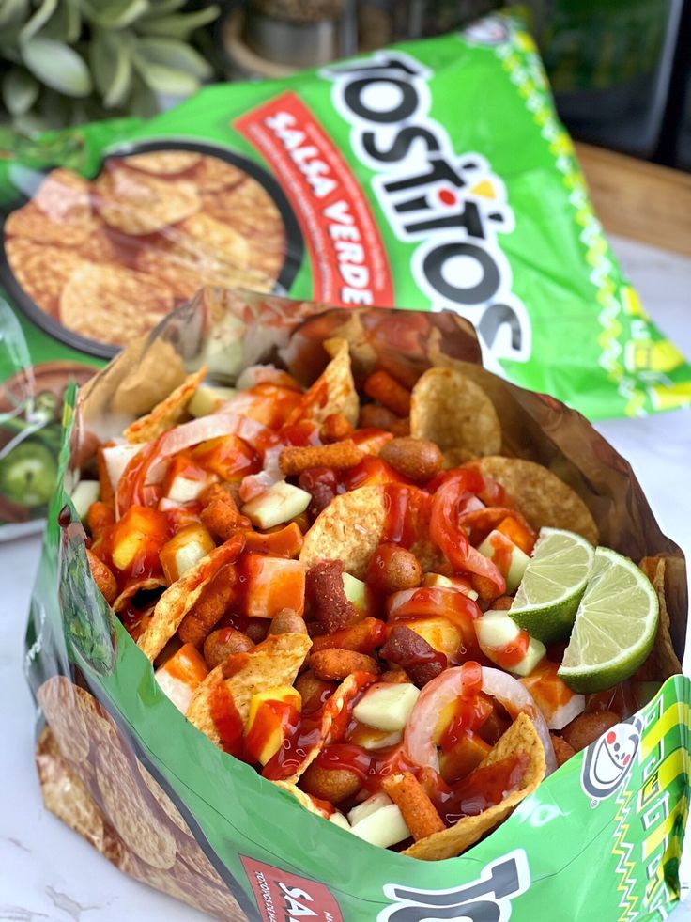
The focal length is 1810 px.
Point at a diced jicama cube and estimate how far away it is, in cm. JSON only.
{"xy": [182, 676], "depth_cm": 55.1}
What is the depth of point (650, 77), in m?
0.830
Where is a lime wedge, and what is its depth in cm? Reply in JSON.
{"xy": [611, 624], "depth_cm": 55.4}
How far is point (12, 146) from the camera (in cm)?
75.3
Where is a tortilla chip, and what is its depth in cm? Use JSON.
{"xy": [496, 813], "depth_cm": 50.0}
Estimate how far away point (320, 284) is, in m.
0.742
